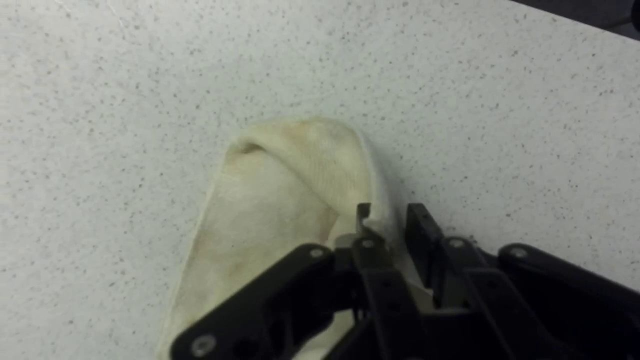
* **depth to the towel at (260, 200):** 208 mm
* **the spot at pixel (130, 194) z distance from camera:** 214 mm
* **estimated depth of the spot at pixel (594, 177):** 214 mm
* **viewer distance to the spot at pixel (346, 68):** 203 mm
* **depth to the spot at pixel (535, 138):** 210 mm
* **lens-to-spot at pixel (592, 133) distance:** 210 mm
